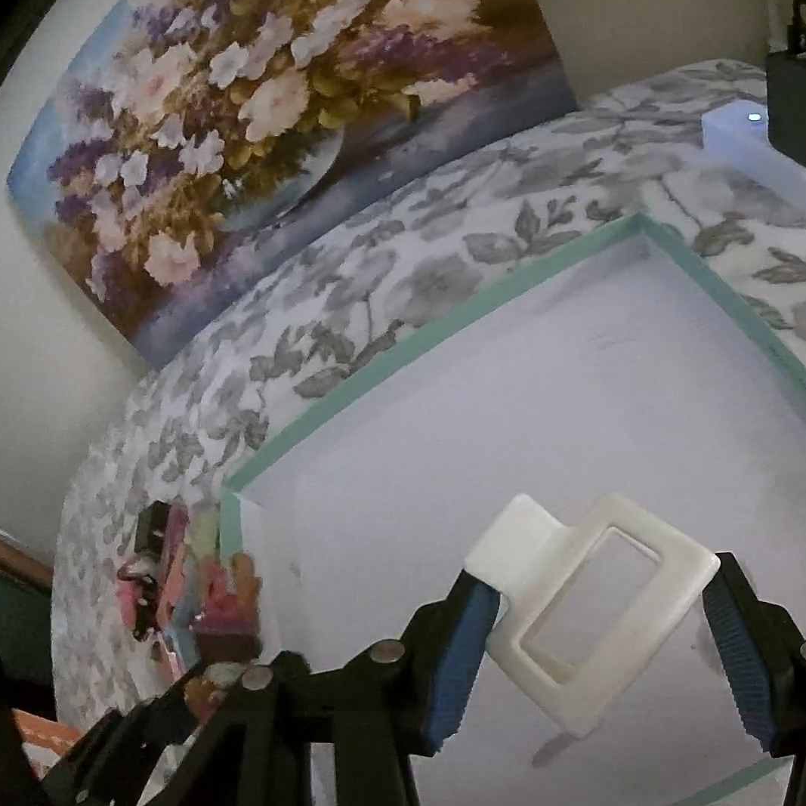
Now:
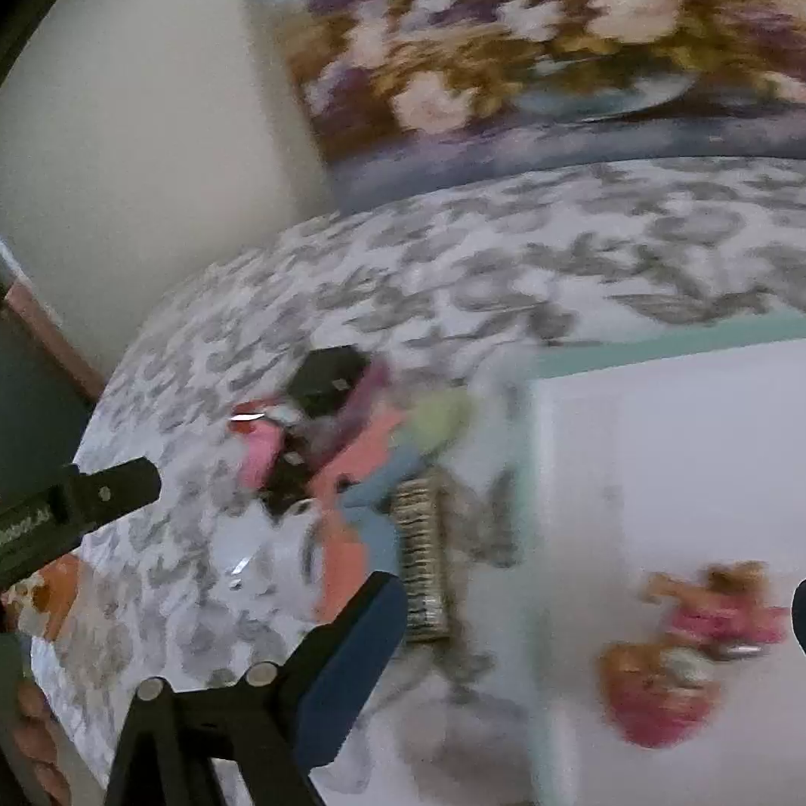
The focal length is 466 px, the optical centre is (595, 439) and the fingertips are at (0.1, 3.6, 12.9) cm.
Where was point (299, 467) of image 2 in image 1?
[147, 606]
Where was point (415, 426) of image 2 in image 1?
[194, 553]
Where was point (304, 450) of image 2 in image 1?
[153, 591]
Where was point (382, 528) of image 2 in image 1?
[187, 639]
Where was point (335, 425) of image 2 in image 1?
[162, 567]
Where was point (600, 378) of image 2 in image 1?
[275, 471]
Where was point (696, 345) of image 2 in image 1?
[323, 414]
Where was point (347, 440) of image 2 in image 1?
[167, 576]
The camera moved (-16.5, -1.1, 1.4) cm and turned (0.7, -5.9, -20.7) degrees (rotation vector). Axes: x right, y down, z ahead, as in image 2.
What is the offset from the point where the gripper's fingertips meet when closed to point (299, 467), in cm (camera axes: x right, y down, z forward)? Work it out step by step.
Match in image 1: (147, 606)
Lens distortion: too large to triangulate
Estimated depth ≈ 22.0 cm
Right of the camera ≈ -16.4 cm
Down from the camera ≈ 1.5 cm
From the fingertips = (right, down, depth) − fingertips = (-16.4, 1.5, 22.0) − (0.1, 3.6, 12.9) = (-16.5, -2.1, 9.1) cm
Would closing now pinch that exact spot? no
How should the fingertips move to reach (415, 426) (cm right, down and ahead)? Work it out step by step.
Match in image 1: (194, 553)
Lens distortion: too large to triangulate
Estimated depth ≈ 23.5 cm
Right of the camera ≈ -9.5 cm
Down from the camera ≈ -0.7 cm
From the fingertips = (right, down, depth) − fingertips = (-9.5, -0.7, 23.5) − (0.1, 3.6, 12.9) = (-9.6, -4.3, 10.6) cm
Would closing now pinch that exact spot? no
